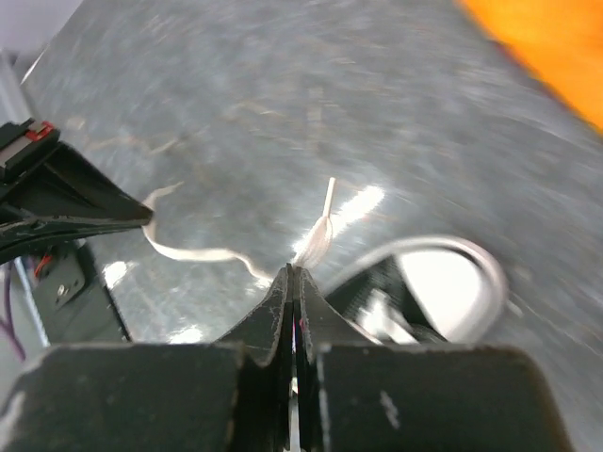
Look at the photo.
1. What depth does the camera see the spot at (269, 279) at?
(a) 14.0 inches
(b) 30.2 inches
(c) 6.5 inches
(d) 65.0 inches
a
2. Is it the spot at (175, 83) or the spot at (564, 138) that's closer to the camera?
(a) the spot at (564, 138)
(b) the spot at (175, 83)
a
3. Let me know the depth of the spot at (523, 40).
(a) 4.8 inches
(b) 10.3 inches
b
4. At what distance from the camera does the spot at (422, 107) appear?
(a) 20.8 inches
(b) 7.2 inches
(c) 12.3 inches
c
